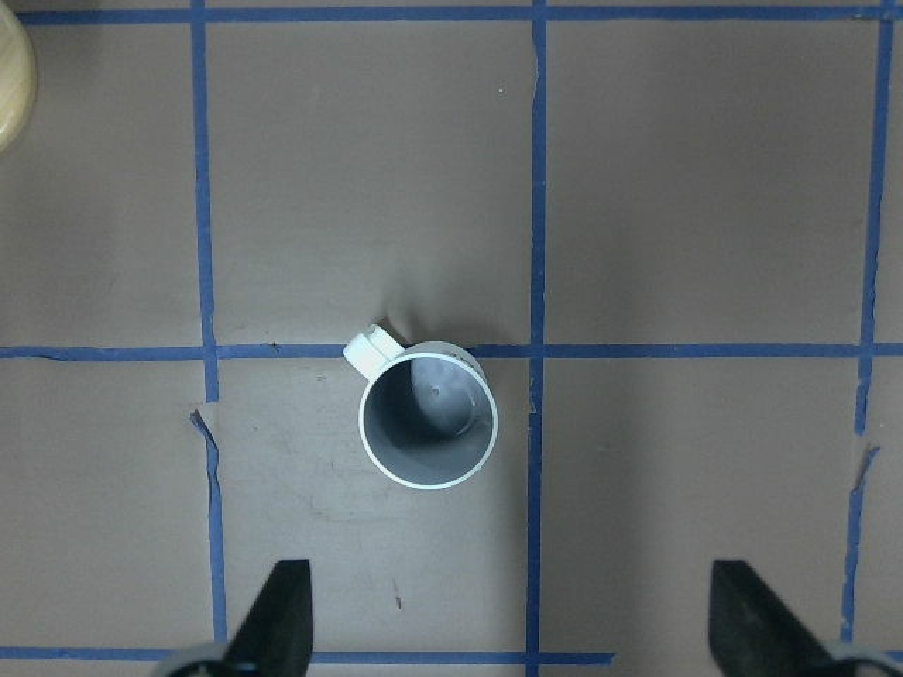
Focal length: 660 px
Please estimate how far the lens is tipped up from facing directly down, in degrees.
Approximately 8 degrees.
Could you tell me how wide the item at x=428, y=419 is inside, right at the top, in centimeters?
Approximately 8.0cm.
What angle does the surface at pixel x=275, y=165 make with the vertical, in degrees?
Approximately 90 degrees.
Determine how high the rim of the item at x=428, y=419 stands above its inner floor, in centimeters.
Approximately 9.9cm.
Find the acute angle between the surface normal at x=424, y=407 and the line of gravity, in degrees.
Approximately 3 degrees.
